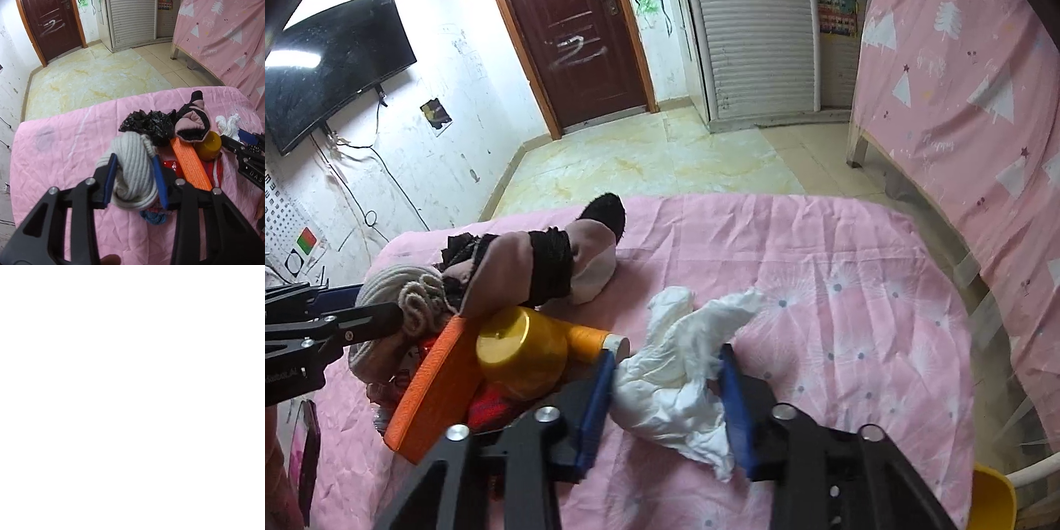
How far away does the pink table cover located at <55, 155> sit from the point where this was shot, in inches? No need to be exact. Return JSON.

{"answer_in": 7}

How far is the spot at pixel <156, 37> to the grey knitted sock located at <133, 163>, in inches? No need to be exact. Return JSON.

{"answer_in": 88}

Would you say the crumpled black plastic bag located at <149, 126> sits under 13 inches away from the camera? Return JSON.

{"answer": true}

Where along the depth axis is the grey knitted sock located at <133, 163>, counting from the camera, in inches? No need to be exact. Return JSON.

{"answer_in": 4}

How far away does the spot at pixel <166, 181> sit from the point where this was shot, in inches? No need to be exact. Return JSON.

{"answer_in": 3}

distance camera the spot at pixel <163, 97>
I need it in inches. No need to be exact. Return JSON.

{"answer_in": 9}

